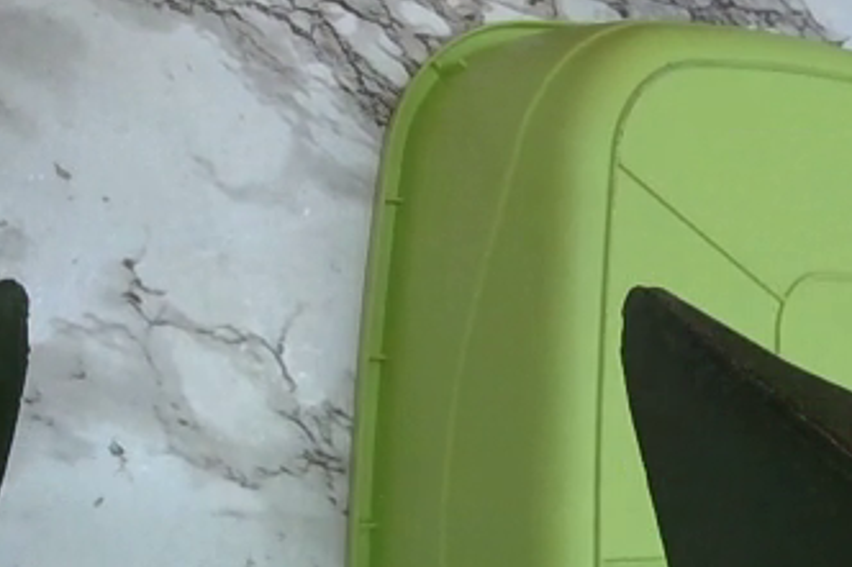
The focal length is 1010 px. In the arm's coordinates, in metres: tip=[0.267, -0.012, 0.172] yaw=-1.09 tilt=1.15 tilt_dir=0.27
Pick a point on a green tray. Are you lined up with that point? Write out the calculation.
Green tray: pixel (835, 201)
Where the gripper would land if lowered vertically: (110, 359)
Error right in the picture ≈ 0.205 m
Error up in the picture ≈ 0.050 m
Picture right, in the arm's axes = (cos(yaw), sin(yaw)) = (cos(-1.09), sin(-1.09)) = (0.462, -0.887)
Picture up, in the arm's axes = (-sin(yaw), cos(yaw)) = (0.887, 0.462)
Move = error right × picture right + error up × picture up = 0.205 × (0.462, -0.887) + 0.050 × (0.887, 0.462) = (0.139, -0.159) m
Target = tip + move = (0.267, -0.012) + (0.139, -0.159) = (0.406, -0.171) m
Distance to move = √(0.139² + (-0.159)²) = 0.211 m
Lined up (within 0.02 m)? 0.211 ≥ 0.02, so no
